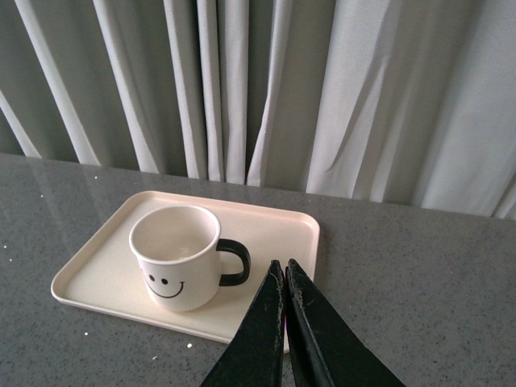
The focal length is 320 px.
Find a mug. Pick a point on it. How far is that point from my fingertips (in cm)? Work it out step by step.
Where the fingertips would meet: pixel (283, 269), depth ≈ 10.0 cm
Mug: pixel (176, 243), depth ≈ 39.7 cm
Forward = object depth − fingertip depth = 39.7 − 10.0 = 29.7 cm
Right of the fingertips ≈ -10.9 cm
Down from the fingertips ≈ 3.5 cm
Distance = √(forward² + right² + down²) = √(29.7² + (-10.9)² + 3.5²) = 31.8 cm
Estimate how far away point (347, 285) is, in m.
0.40
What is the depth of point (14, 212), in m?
0.52
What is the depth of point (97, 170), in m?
0.63
